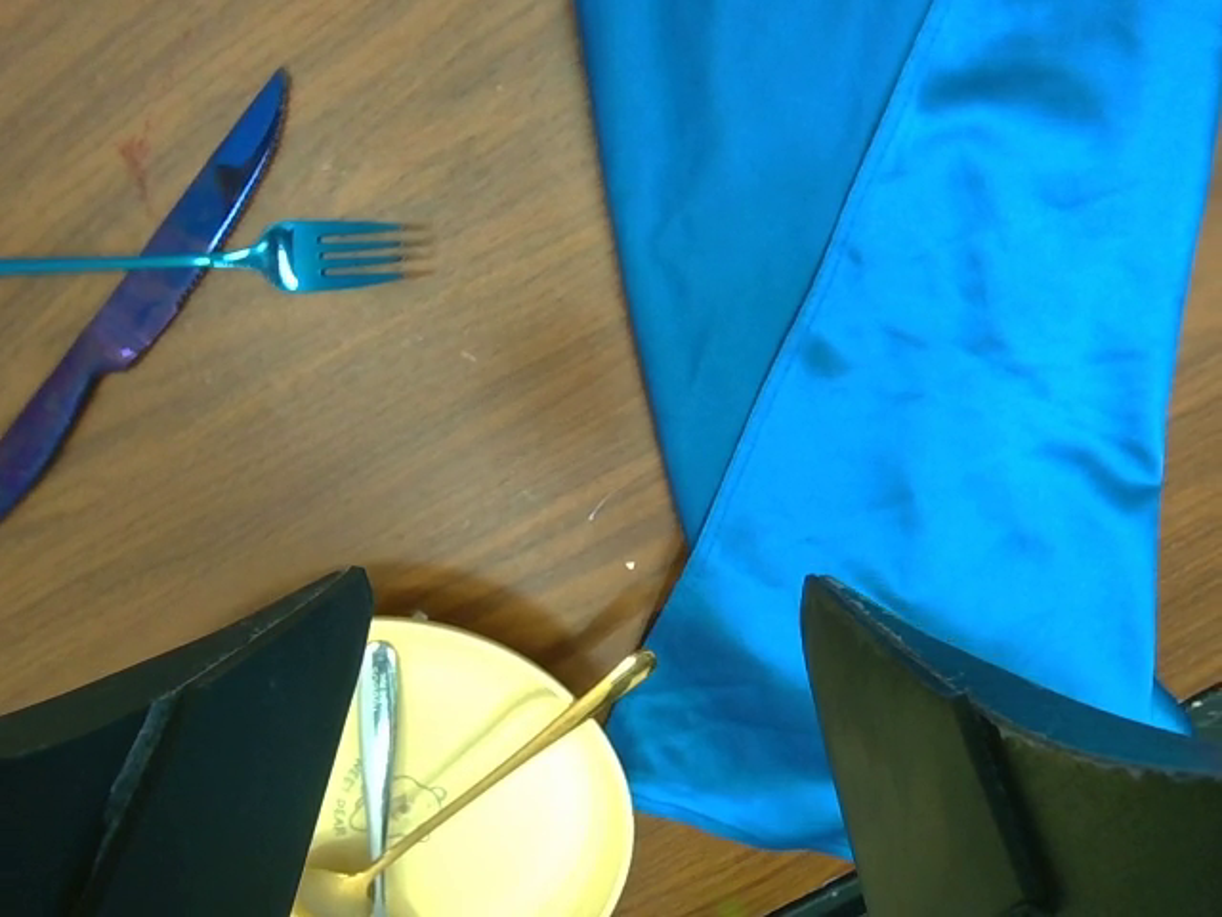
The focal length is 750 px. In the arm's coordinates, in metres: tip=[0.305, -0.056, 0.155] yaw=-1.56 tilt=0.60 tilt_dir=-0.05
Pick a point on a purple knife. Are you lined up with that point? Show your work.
Purple knife: at (134, 325)
Spot straight below the gripper: (581, 438)
Gap right in the picture ≈ -0.158 m
Gap up in the picture ≈ 0.044 m
Picture right, in the arm's axes = (cos(yaw), sin(yaw)) = (cos(-1.56), sin(-1.56)) = (0.011, -1.000)
Picture up, in the arm's axes = (-sin(yaw), cos(yaw)) = (1.000, 0.011)
Move = gap right × picture right + gap up × picture up = -0.158 × (0.011, -1.000) + 0.044 × (1.000, 0.011) = (0.042, 0.158) m
Goal = tip + move = (0.305, -0.056) + (0.042, 0.158) = (0.347, 0.102) m
Length of the move = √(0.042² + 0.158²) = 0.163 m
Lined up (within 0.02 m)? 0.163 ≥ 0.02, so no
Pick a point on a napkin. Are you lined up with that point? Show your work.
Napkin: at (955, 344)
Spot straight below the gripper: (581, 438)
Gap right in the picture ≈ 0.144 m
Gap up in the picture ≈ 0.036 m
Picture right, in the arm's axes = (cos(yaw), sin(yaw)) = (cos(-1.56), sin(-1.56)) = (0.011, -1.000)
Picture up, in the arm's axes = (-sin(yaw), cos(yaw)) = (1.000, 0.011)
Move = gap right × picture right + gap up × picture up = 0.144 × (0.011, -1.000) + 0.036 × (1.000, 0.011) = (0.038, -0.144) m
Goal = tip + move = (0.305, -0.056) + (0.038, -0.144) = (0.343, -0.200) m
Length of the move = √(0.038² + (-0.144)²) = 0.149 m
Lined up (within 0.02 m)? 0.149 ≥ 0.02, so no
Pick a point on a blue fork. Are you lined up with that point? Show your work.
Blue fork: at (316, 253)
Spot straight below the gripper: (581, 438)
Gap right in the picture ≈ -0.091 m
Gap up in the picture ≈ 0.068 m
Picture right, in the arm's axes = (cos(yaw), sin(yaw)) = (cos(-1.56), sin(-1.56)) = (0.011, -1.000)
Picture up, in the arm's axes = (-sin(yaw), cos(yaw)) = (1.000, 0.011)
Move = gap right × picture right + gap up × picture up = -0.091 × (0.011, -1.000) + 0.068 × (1.000, 0.011) = (0.067, 0.092) m
Goal = tip + move = (0.305, -0.056) + (0.067, 0.092) = (0.372, 0.036) m
Length of the move = √(0.067² + 0.092²) = 0.114 m
Lined up (within 0.02 m)? 0.114 ≥ 0.02, so no
